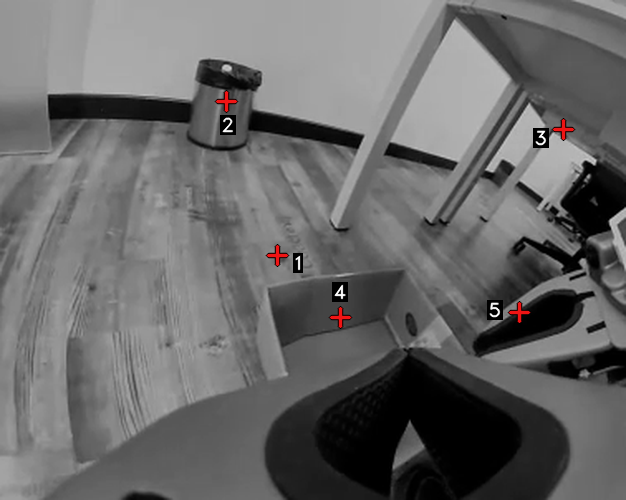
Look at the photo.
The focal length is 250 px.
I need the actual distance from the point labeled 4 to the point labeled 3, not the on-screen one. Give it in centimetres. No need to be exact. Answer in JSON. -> {"result_cm": 107}
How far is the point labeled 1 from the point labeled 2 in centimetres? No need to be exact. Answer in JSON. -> {"result_cm": 60}
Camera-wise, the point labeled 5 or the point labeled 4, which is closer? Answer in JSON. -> {"result": "point labeled 5"}
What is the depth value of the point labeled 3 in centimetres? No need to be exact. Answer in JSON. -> {"result_cm": 58}
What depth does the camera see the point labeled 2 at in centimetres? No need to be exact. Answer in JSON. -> {"result_cm": 83}
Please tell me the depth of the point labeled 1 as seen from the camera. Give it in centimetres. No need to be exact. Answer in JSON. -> {"result_cm": 65}
